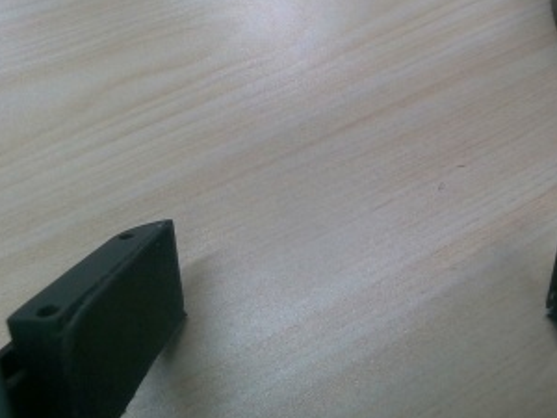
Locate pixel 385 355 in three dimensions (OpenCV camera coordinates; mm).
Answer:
(27, 37, 100)

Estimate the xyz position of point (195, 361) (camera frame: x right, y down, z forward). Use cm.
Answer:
(-2.1, 3.9, 10.4)

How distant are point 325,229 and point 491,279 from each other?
4.8cm

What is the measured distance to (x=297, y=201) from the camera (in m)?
0.121

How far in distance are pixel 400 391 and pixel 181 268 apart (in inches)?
2.59

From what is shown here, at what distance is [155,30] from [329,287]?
11.7 cm

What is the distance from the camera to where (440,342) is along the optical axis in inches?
3.93

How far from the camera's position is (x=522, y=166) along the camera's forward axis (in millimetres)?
120

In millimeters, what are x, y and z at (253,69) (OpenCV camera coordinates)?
(-8, -49, 145)

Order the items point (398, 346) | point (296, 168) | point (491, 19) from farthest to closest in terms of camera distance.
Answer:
point (491, 19) > point (296, 168) > point (398, 346)

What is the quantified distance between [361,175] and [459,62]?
0.199ft

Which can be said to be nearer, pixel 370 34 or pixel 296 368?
pixel 296 368

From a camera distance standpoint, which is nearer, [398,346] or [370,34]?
[398,346]

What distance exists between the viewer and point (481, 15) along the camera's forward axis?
148 millimetres

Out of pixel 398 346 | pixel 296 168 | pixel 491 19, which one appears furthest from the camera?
pixel 491 19

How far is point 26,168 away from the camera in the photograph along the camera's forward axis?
134mm

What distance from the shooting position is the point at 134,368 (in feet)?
0.241

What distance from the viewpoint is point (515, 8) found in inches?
5.83

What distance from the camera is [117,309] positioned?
6.9 cm

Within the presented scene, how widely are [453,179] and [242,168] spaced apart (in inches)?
2.59

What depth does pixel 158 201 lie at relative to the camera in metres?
0.125

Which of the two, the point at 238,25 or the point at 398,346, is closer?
the point at 398,346

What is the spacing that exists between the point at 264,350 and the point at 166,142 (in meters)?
0.072
